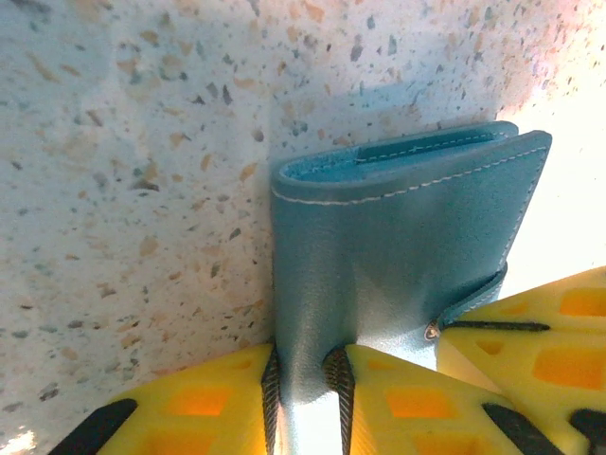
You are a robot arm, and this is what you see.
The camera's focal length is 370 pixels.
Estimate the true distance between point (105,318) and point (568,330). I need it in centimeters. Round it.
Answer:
I get 9cm.
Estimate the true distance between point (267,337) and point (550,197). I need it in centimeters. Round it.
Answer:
I get 14cm.
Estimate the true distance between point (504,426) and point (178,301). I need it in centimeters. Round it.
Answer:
I get 6cm.
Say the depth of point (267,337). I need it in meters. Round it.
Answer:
The camera is 0.09m from point (267,337).
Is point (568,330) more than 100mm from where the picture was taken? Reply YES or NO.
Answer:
NO
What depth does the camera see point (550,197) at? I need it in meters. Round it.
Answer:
Roughly 0.16m.
